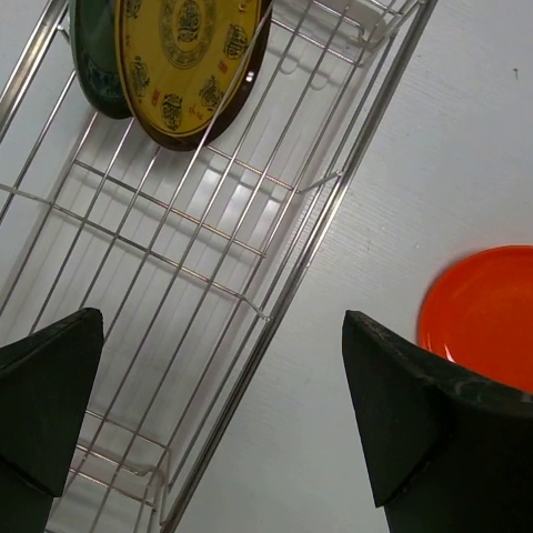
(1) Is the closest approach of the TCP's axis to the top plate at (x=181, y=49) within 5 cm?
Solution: Yes.
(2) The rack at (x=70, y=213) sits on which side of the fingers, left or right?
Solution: Left.
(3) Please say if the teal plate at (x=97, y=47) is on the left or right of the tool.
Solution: Left.
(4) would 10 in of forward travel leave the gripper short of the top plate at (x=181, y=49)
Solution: No.
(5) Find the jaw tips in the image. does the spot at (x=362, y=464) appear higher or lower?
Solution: Lower.
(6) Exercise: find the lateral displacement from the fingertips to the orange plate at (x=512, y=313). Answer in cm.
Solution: 24.7 cm to the right.
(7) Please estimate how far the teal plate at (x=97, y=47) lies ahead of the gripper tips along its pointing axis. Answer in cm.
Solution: Approximately 16.3 cm.
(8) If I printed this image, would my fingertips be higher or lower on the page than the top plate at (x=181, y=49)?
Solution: Lower.
